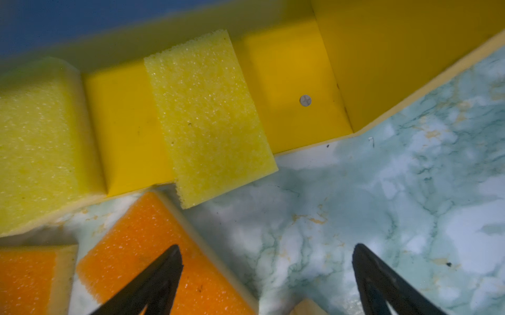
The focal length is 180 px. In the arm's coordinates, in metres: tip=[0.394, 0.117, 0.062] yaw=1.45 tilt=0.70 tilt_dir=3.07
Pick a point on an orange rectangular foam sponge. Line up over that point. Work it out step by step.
Orange rectangular foam sponge: at (153, 226)
Going straight down, the gripper lands at: (263, 236)
Gap right in the image ≈ -0.081 m
Gap up in the image ≈ 0.008 m
Image right, in the arm's axes = (cos(yaw), sin(yaw)) = (cos(1.45), sin(1.45)) = (0.121, 0.993)
Image up, in the arm's axes = (-sin(yaw), cos(yaw)) = (-0.993, 0.121)
Move = gap right · image right + gap up · image up = -0.081 · (0.121, 0.993) + 0.008 · (-0.993, 0.121) = (-0.018, -0.079) m
Target = tip + move = (0.394, 0.117) + (-0.018, -0.079) = (0.376, 0.038) m
Distance to move = √((-0.018)² + (-0.079)²) = 0.081 m
Lined up to begin with (within 0.02 m)? 0.081 ≥ 0.02, so no
